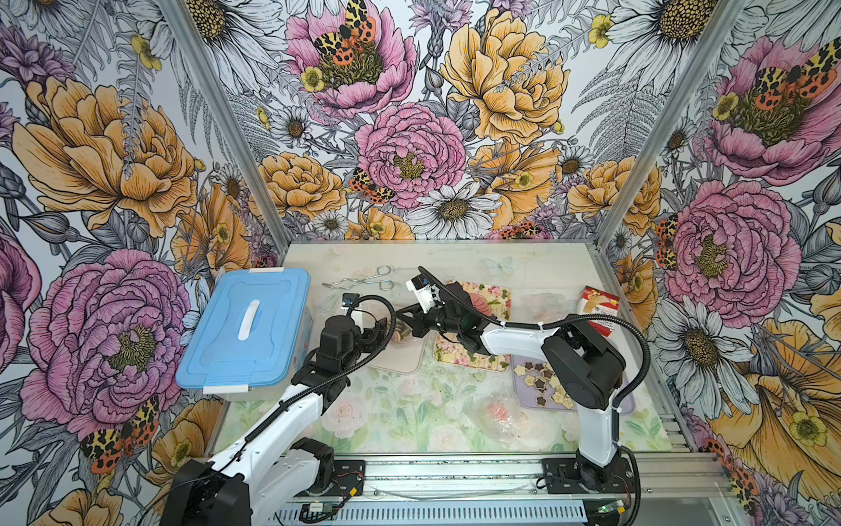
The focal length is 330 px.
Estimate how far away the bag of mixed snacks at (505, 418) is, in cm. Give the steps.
True size ~ 15.7 cm
Edge pixels: (475, 418), (535, 418)
Size in the image = 535 - 475 = 60 px
Depth = focal length * true size / size in the image = 330 * 15.7 / 60 = 86.3 cm
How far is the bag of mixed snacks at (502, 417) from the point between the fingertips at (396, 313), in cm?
36.6
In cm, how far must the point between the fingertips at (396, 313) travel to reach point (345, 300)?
19.1
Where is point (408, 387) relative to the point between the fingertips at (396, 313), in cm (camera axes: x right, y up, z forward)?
3.2, -19.9, 1.2
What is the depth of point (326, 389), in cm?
59.1
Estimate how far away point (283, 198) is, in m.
1.13
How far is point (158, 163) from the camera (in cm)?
69.7
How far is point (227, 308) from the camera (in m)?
0.84
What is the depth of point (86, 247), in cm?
55.1
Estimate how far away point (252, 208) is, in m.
1.06
